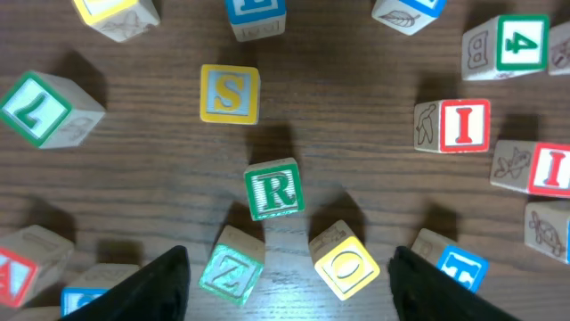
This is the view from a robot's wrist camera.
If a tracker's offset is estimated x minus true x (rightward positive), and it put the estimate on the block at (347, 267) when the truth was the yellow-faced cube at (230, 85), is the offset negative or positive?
Positive.

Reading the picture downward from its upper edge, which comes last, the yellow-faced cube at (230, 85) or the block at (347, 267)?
The block.

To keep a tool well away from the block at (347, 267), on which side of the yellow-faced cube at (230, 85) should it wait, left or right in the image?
Left.

